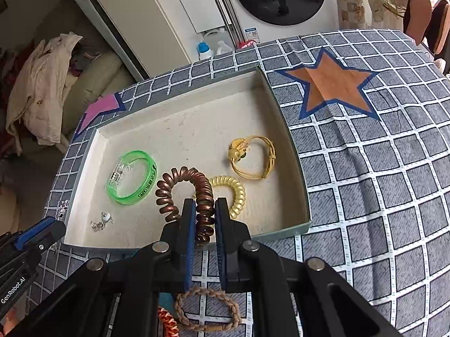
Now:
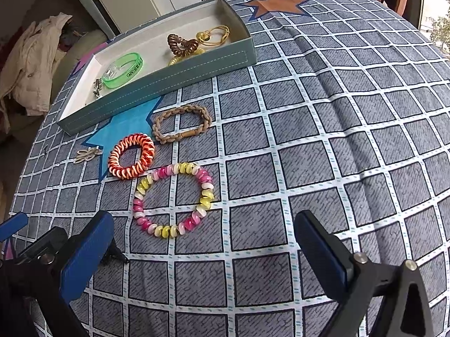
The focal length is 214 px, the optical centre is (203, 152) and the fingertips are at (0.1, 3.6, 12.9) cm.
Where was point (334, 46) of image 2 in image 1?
[404, 199]
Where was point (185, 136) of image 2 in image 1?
[212, 328]
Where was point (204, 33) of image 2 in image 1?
[240, 146]
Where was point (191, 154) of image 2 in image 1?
out of view
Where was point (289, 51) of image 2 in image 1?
[351, 210]
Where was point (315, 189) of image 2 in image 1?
out of view
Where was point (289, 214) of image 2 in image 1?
out of view
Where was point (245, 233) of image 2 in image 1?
out of view
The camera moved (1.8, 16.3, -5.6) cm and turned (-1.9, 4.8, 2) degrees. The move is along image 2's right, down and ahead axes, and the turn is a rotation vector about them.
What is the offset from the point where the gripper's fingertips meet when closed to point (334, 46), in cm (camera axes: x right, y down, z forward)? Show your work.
Match in image 1: (404, 199)
Lens distortion: too large to triangulate
Estimated depth ≈ 20.3 cm
Right of the camera ≈ 16.2 cm
Down from the camera ≈ -13.0 cm
From the fingertips = (right, down, depth) - fingertips = (16.2, -13.0, 20.3) - (0.1, 3.6, 12.9) = (16.1, -16.6, 7.4) cm
Between the fingers? no
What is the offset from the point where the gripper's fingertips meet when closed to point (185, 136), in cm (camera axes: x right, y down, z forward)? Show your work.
Match in image 1: (212, 328)
Lens distortion: too large to triangulate
Estimated depth ≈ 19.8 cm
Right of the camera = (x - centre x) × depth / focal length = (185 - 203) × 19.8 / 214 = -1.7 cm
Down from the camera = (y - centre y) × depth / focal length = (136 - 152) × 19.8 / 214 = -1.5 cm
From the fingertips = (right, down, depth) - fingertips = (-1.7, -1.5, 19.8) - (0.1, 3.6, 12.9) = (-1.8, -5.1, 6.9) cm
Between the fingers? no
